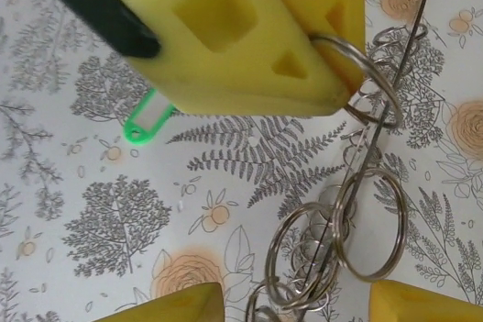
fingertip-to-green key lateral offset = 9 cm to the left
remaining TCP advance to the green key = 15 cm
